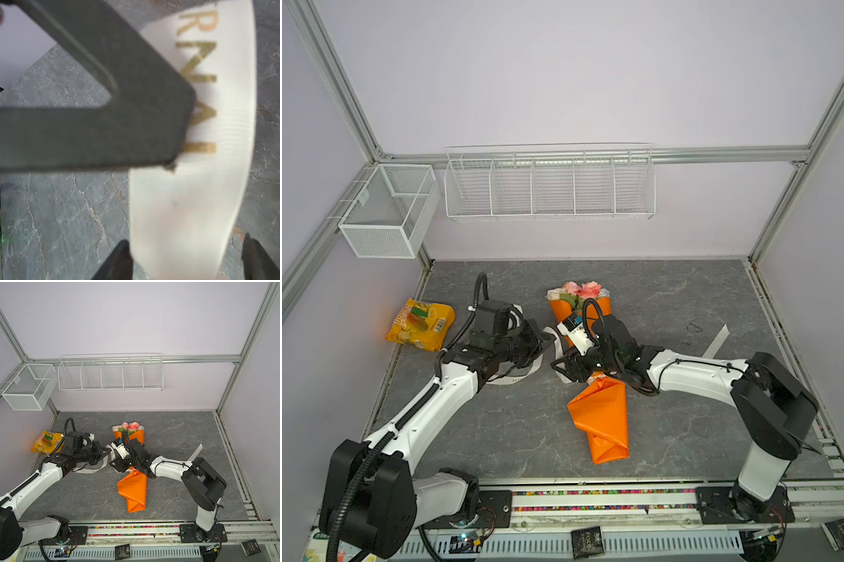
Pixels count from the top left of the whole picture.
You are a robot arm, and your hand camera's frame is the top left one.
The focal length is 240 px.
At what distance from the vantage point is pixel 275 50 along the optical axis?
0.740 ft

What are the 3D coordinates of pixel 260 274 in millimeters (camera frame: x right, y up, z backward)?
(38, -39, -72)

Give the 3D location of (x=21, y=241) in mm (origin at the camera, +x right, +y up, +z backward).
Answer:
(-133, -109, -326)

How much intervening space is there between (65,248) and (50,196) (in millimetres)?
69

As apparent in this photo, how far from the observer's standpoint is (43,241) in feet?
1.00

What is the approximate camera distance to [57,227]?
302mm

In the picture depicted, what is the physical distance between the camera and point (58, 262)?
0.28m

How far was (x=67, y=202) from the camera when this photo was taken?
12.15 inches

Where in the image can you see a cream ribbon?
(193, 207)

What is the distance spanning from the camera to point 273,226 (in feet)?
0.58

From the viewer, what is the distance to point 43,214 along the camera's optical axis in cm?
32.3

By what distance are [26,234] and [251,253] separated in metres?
0.30

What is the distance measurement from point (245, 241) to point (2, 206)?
0.36 m

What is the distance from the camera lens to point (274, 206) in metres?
0.18
